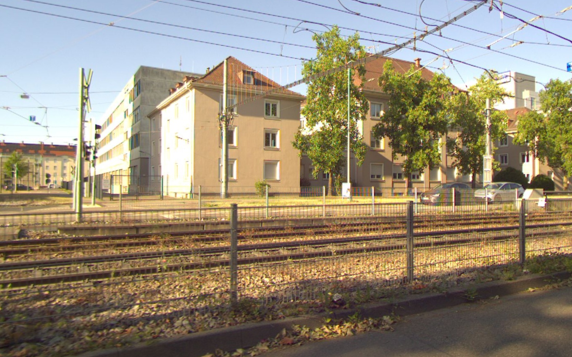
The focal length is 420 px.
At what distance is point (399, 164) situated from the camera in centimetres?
5224

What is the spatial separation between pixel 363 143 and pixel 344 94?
493 centimetres

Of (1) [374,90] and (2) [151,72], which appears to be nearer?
(1) [374,90]

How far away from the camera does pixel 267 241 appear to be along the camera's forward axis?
9.38 meters

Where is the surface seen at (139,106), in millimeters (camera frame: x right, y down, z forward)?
(-21432, -10100, 61361)

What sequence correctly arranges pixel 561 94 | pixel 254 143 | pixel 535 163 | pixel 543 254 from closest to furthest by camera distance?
pixel 543 254 → pixel 254 143 → pixel 561 94 → pixel 535 163

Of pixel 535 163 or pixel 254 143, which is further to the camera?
pixel 535 163

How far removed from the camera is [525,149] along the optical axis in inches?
2588

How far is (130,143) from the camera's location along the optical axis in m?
67.5

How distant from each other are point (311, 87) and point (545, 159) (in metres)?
39.7

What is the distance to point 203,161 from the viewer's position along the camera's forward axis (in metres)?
38.1

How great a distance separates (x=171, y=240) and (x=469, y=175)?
47.3 m

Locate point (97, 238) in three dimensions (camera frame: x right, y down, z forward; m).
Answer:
(-4.15, 1.26, 9.33)

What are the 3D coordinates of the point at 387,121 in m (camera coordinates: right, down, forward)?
(11.08, -6.04, 45.27)

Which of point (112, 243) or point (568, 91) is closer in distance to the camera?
point (112, 243)

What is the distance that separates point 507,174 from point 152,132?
155 ft

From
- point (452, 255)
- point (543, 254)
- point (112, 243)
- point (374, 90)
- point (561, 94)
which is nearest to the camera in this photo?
point (543, 254)

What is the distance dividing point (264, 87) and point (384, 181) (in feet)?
64.7

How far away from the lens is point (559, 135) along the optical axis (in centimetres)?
5479

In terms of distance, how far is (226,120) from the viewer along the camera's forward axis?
39.3 meters

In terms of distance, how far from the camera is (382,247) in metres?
8.86

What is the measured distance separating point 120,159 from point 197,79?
1797 inches

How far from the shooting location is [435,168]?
55463 mm
